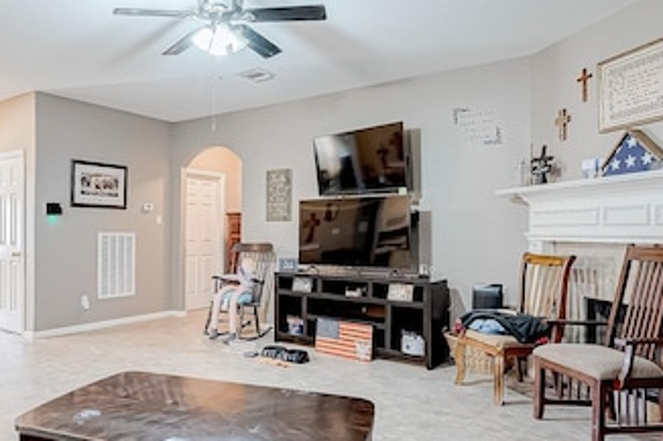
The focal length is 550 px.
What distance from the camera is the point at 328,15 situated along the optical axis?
383 cm

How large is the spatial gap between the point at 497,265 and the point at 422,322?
0.85m

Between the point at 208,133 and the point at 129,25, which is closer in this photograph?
the point at 129,25

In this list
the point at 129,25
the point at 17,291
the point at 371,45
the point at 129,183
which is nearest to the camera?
the point at 129,25

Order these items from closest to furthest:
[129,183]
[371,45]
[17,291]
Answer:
1. [371,45]
2. [17,291]
3. [129,183]

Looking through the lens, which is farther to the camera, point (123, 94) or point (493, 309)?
point (123, 94)

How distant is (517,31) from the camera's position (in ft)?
14.5

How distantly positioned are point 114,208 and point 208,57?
2.68 m

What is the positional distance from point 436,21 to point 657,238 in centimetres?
199

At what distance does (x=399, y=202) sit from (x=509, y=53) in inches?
60.6

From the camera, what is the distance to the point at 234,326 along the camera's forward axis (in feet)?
19.0

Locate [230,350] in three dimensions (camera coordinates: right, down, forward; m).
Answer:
(-1.01, 1.27, 5.26)

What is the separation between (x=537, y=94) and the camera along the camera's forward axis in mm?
4937

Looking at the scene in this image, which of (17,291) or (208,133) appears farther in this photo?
(208,133)

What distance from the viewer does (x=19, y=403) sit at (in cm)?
337

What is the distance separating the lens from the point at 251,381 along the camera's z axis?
417 cm

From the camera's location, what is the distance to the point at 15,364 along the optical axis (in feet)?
14.2

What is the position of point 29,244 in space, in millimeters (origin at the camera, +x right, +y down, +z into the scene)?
(-3259, 262, 5442)

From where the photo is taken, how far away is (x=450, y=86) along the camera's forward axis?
5450mm

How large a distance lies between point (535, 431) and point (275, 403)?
194 centimetres

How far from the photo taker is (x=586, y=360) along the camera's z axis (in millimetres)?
3328

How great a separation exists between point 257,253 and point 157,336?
1525 millimetres

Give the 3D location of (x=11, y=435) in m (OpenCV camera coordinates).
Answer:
(-1.81, 1.22, 2.81)
